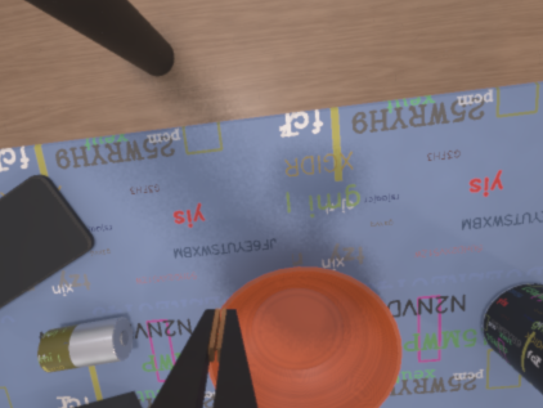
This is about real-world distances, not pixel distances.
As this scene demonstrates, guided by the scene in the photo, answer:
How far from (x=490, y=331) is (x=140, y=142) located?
302 mm

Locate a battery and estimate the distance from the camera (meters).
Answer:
(85, 345), 0.231 meters

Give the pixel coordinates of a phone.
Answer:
(4, 251)

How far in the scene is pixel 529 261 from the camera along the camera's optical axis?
263 millimetres

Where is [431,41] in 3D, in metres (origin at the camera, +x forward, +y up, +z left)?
(0.803, 0.385, -0.377)

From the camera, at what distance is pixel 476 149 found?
0.245 m

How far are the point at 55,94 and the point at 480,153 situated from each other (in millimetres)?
922

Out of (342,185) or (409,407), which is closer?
(342,185)

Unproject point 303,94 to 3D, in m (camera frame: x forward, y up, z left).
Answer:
(0.814, 0.272, -0.075)

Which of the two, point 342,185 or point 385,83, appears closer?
point 342,185

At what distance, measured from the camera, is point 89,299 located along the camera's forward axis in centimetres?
25.7

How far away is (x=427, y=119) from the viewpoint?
0.784ft

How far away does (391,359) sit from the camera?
0.237 meters

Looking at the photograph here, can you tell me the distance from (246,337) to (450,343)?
0.552 feet

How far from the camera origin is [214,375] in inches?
9.10

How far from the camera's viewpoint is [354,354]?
26.0 centimetres

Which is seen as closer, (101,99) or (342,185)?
(342,185)

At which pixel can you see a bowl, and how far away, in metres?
(315, 350), 0.268 metres

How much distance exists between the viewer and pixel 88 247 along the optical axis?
0.240 meters

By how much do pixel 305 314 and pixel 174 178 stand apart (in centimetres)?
15.0
